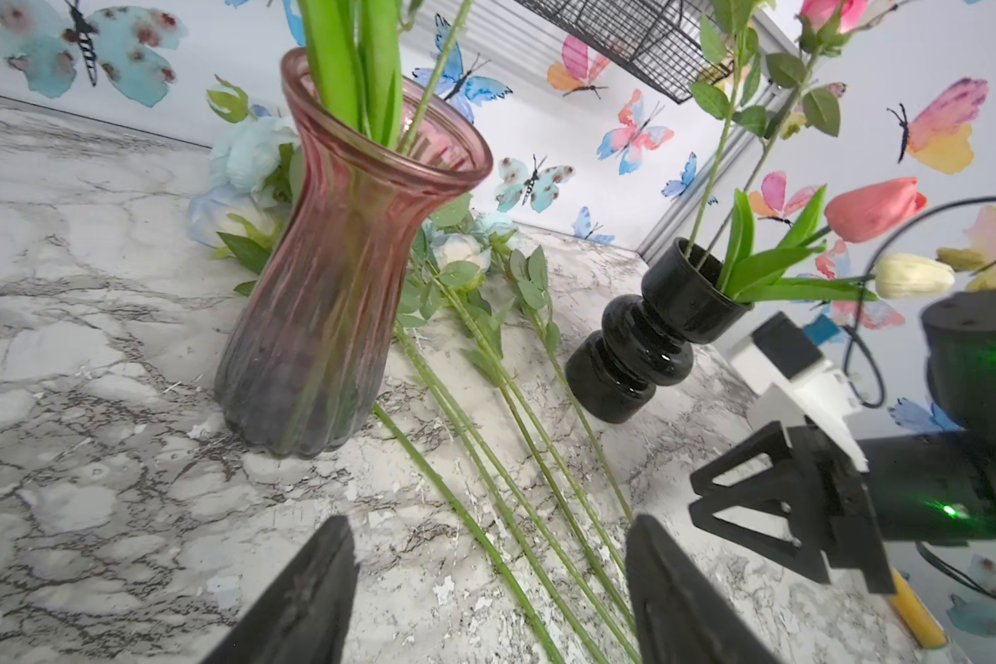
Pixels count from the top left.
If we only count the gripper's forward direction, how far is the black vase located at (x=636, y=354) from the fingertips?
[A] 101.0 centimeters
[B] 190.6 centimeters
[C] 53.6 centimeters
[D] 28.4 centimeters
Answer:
D
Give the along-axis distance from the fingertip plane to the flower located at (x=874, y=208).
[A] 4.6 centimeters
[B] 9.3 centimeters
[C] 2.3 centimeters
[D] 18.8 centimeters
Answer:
D
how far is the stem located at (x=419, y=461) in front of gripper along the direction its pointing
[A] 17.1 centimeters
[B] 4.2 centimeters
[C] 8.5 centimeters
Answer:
A
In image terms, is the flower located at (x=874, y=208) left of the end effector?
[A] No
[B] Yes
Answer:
A
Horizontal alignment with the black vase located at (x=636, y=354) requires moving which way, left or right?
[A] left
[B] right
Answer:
B
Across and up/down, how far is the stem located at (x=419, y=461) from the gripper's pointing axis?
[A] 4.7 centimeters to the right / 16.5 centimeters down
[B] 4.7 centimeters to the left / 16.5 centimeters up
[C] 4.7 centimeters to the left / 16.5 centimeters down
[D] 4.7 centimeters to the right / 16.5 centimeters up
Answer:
C
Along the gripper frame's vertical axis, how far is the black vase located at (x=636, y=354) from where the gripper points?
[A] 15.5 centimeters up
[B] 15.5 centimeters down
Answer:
B
